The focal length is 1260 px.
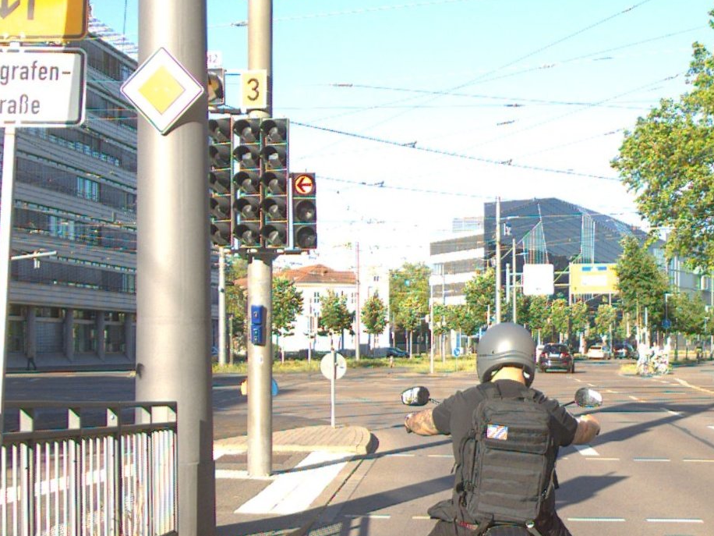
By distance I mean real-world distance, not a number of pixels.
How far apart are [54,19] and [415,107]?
2077 cm

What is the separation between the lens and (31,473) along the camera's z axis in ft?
47.2

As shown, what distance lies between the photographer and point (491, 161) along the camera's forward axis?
29333mm

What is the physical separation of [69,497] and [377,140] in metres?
25.8

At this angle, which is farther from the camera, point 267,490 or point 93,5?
point 267,490

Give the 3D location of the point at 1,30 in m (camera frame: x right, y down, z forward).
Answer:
(-1.45, -0.92, 5.43)

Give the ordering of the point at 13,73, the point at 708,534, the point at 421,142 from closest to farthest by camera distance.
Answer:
the point at 13,73, the point at 708,534, the point at 421,142

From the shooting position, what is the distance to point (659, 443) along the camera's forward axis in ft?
62.3

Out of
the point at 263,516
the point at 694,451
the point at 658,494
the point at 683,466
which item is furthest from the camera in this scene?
the point at 694,451

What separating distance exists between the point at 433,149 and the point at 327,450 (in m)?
16.0

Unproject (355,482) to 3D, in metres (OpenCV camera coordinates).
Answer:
(-0.01, 2.21, 13.62)

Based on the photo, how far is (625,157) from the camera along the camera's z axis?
235 ft

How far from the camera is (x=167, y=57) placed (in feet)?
29.2

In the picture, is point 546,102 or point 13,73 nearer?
point 13,73

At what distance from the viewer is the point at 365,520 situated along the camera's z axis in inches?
427

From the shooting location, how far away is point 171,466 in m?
8.42

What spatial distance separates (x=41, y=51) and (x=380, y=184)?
90.9ft

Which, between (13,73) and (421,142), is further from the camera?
(421,142)

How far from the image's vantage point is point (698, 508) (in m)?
11.4

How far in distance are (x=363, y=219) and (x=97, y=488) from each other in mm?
39579

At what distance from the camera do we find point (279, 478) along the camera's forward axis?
543 inches

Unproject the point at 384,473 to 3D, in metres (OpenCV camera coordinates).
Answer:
(0.31, 2.26, 14.45)

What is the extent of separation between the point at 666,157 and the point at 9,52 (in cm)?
6108
